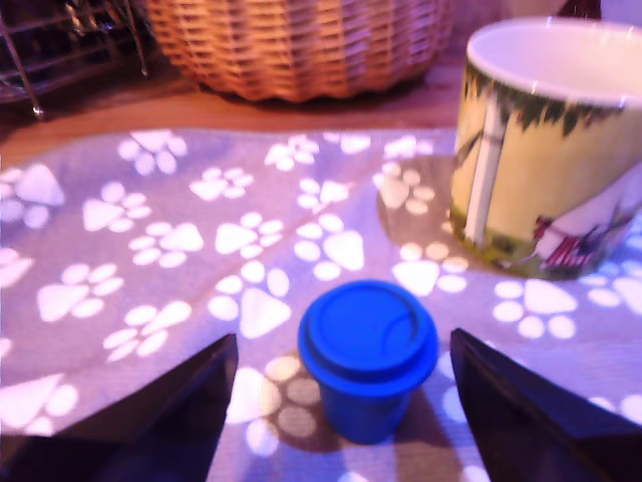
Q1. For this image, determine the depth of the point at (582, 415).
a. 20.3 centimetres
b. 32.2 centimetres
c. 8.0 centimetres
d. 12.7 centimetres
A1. c

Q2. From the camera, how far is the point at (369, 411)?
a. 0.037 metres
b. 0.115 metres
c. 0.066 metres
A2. b

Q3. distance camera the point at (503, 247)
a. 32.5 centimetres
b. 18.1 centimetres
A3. b

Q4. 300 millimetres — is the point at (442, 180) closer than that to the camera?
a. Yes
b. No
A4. a

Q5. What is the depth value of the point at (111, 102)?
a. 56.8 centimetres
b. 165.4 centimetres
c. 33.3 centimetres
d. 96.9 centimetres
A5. c

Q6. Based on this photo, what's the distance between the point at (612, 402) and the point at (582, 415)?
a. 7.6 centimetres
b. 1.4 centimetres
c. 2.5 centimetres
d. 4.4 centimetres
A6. a

